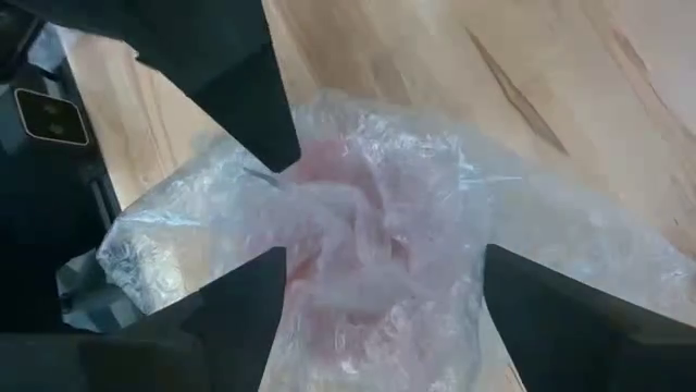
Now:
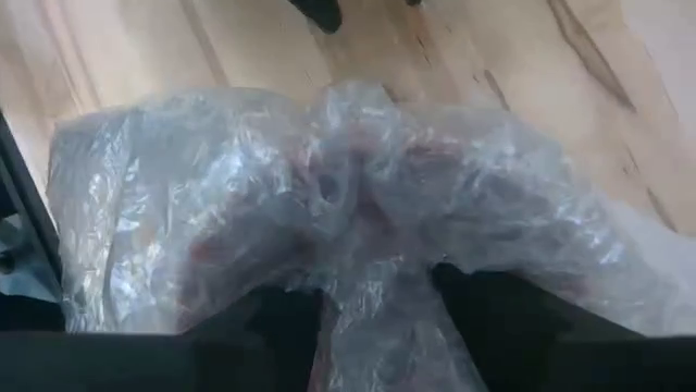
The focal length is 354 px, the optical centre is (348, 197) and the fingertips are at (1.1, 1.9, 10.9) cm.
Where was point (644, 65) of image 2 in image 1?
[568, 118]
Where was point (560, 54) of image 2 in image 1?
[506, 113]
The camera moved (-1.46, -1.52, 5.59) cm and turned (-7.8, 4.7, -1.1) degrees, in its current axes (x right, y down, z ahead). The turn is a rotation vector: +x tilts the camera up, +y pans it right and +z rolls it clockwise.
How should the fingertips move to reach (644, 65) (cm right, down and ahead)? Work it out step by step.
Same point in image 1: (568, 118)
Lens distortion: small
With the camera's turn undone = (568, 118) rotated by (7.8, -4.7, 1.1) degrees = (539, 75)
Parallax in x = 539 - 644 = -105 px
Pixels from centre = 539 - 348 = 191 px
Depth = (focal length * move right - pixels from centre * move ahead) / parallax = (354 * (-1.46) - 191 * 5.59) / (-105) = (-516.84 - 1067.69) / (-105) = -1584.53 / (-105) = 15.1 cm
Right of the camera ~ 12.8 cm
Down from the camera ~ -5.7 cm
From the fingertips = (right, down, depth) - fingertips = (12.8, -5.7, 15.1) - (1.1, 1.9, 10.9) = (11.7, -7.6, 4.2) cm
Is that point where the fingertips would close? no
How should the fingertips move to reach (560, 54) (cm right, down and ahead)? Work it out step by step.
Same point in image 1: (506, 113)
Lens distortion: small
With the camera's turn undone = (506, 113) rotated by (7.8, -4.7, 1.1) degrees = (480, 67)
Parallax in x = 480 - 560 = -80 px
Pixels from centre = 480 - 348 = 132 px
Depth = (focal length * move right - pixels from centre * move ahead) / parallax = (354 * (-1.46) - 132 * 5.59) / (-80) = (-516.84 - 737.88) / (-80) = -1254.72 / (-80) = 15.7 cm
Right of the camera = (x - centre x) * depth / focal length = (560 - 348) * 15.7 / 354 = 9.4 cm
Down from the camera = (y - centre y) * depth / focal length = (54 - 197) * 15.7 / 354 = -6.3 cm
From the fingertips = (right, down, depth) - fingertips = (9.4, -6.3, 15.7) - (1.1, 1.9, 10.9) = (8.3, -8.2, 4.8) cm
Is that point where the fingertips would close? no
